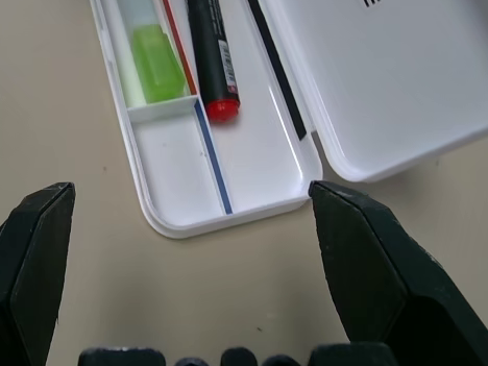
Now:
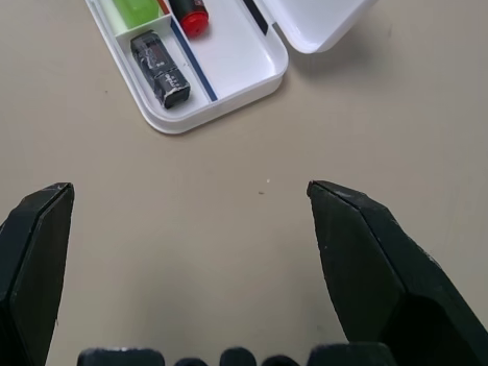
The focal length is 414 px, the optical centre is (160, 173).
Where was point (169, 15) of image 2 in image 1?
[195, 96]
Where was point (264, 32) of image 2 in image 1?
[300, 138]
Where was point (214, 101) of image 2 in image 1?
[228, 213]
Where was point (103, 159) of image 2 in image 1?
[85, 252]
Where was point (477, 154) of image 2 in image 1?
out of view
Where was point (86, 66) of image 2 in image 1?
[88, 134]
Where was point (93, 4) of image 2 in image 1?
[111, 65]
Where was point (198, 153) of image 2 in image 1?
[197, 268]
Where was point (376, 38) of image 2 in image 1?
[423, 167]
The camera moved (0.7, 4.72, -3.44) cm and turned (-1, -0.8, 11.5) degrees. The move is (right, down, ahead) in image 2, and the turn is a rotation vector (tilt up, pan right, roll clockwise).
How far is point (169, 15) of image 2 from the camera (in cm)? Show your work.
Match in image 1: (195, 96)
Lens distortion: small
Corrected for the turn = (195, 96) rotated by (1, 0.8, -11.5) degrees = (184, 82)
Disparity in y = 82 - 15 = 67 px
Pixels from centre = 82 - 173 = -91 px
Depth = (focal length * move down - pixels from centre * move ahead) / disparity = (414 * 4.72 - (-91) * (-3.44)) / 67 = (1954.08 - 313.04) / 67 = 1641.04 / 67 = 24.5 cm
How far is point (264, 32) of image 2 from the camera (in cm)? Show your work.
Match in image 1: (300, 138)
Lens distortion: small
Corrected for the turn = (300, 138) rotated by (1, 0.8, -11.5) degrees = (296, 103)
Disparity in y = 103 - 32 = 71 px
Pixels from centre = 103 - 173 = -70 px
Depth = (focal length * move down - pixels from centre * move ahead) / disparity = (414 * 4.72 - (-70) * (-3.44)) / 71 = (1954.08 - 240.8) / 71 = 1713.28 / 71 = 24.1 cm
